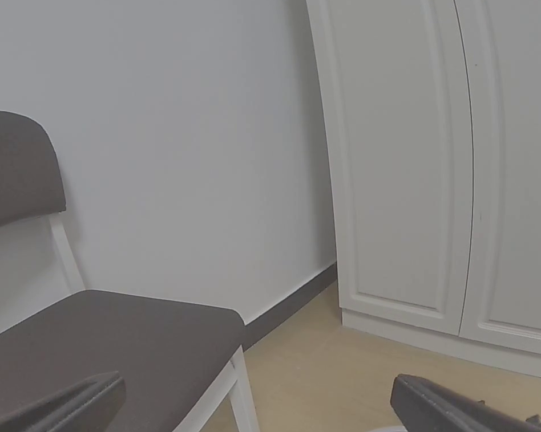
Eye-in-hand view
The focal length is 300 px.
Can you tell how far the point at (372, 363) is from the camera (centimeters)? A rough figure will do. Depth: 80 centimeters.
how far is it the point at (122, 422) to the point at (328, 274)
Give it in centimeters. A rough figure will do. I'd say 119 centimeters.
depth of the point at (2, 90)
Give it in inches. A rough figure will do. 16 inches, roughly.
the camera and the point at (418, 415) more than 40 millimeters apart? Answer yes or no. Yes.
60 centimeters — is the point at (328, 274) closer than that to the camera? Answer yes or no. No.
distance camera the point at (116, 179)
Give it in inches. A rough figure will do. Roughly 24 inches.
